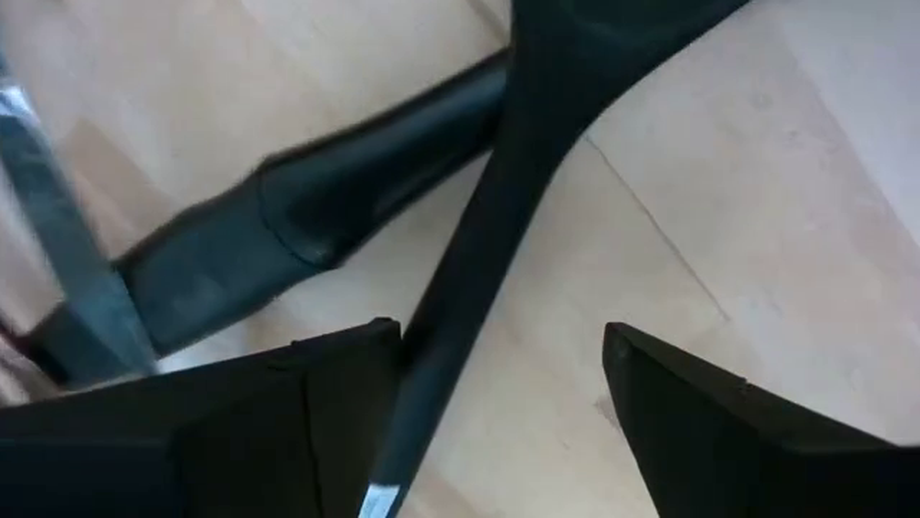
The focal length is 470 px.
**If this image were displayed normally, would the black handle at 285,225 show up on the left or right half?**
Left.

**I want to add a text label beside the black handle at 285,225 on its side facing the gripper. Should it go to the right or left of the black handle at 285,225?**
Right.

